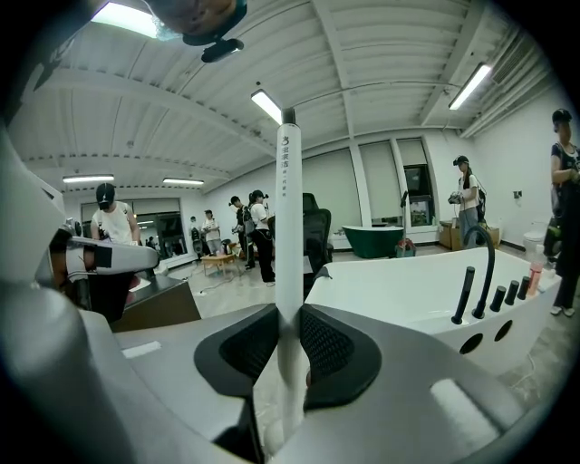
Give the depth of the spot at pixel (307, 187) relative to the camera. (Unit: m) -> 3.336m
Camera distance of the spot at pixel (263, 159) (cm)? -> 341.2cm
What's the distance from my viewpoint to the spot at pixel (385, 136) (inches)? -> 91.6in
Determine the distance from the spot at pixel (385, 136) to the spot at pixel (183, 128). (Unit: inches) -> 158.3in
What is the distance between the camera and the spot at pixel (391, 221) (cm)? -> 271.2cm
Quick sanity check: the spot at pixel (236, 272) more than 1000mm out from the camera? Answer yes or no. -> Yes
